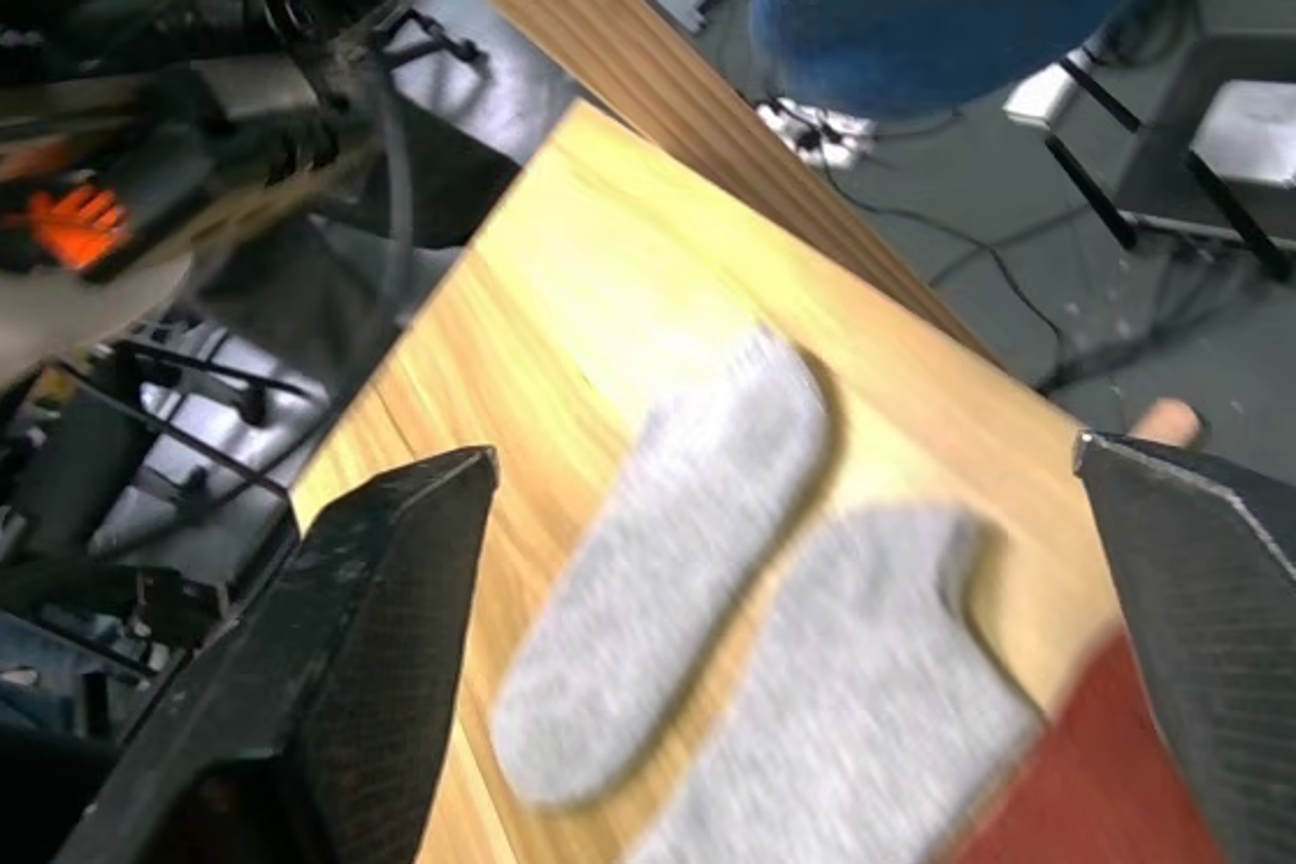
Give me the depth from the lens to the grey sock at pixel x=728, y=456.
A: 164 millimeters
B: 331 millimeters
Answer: B: 331 millimeters
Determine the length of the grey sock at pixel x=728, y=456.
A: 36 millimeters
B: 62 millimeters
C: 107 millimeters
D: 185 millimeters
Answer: D: 185 millimeters
